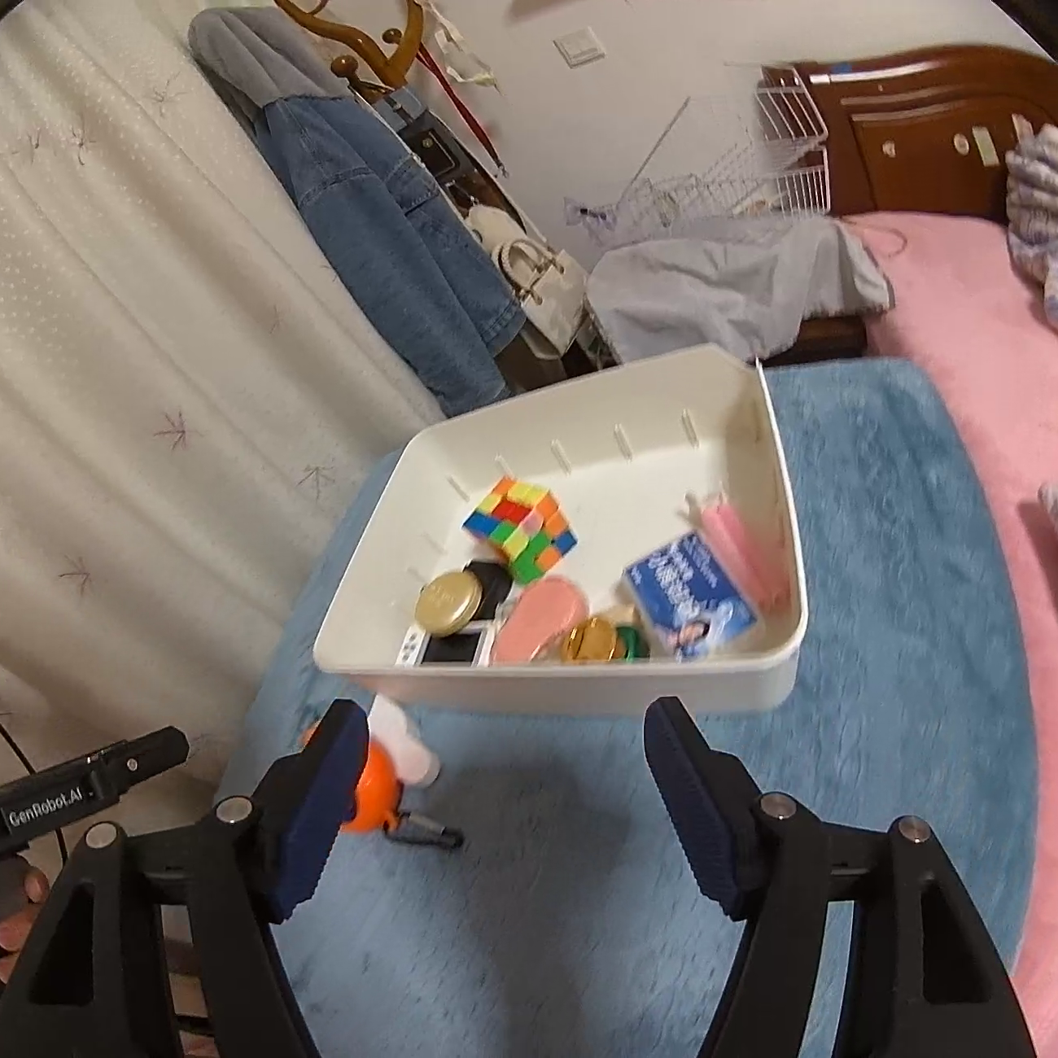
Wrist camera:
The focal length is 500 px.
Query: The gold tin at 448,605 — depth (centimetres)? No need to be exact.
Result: 36 centimetres.
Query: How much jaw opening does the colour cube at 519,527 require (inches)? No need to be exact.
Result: 3 inches.
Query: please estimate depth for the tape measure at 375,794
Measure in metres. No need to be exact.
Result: 0.29 metres.
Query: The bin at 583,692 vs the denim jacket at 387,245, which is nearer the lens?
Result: The bin.
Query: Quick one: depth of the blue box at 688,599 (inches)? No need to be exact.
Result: 10 inches.
